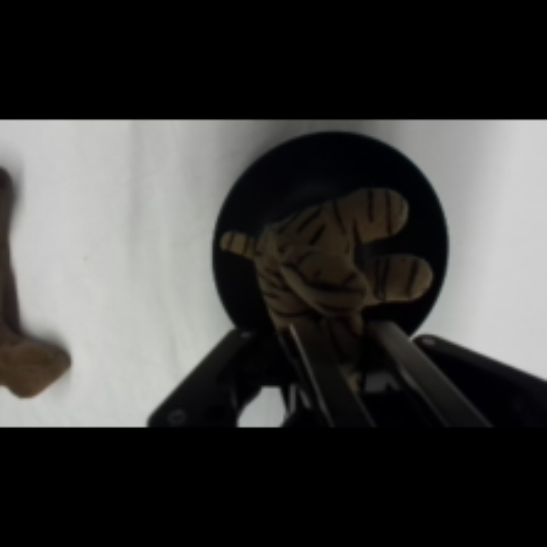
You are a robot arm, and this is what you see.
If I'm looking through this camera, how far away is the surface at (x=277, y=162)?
21.6 cm.
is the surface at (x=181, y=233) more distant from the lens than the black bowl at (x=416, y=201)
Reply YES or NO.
YES.
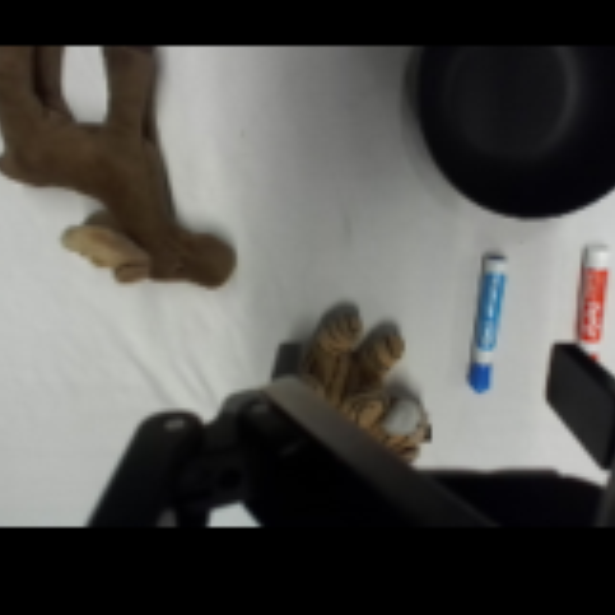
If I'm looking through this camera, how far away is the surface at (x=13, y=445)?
45.3 cm.
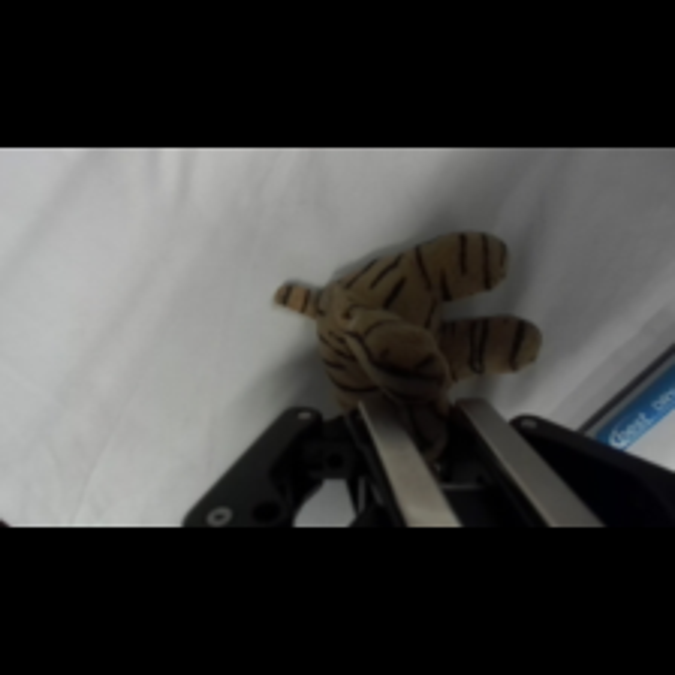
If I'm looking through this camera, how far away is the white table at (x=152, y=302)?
18.1 cm.
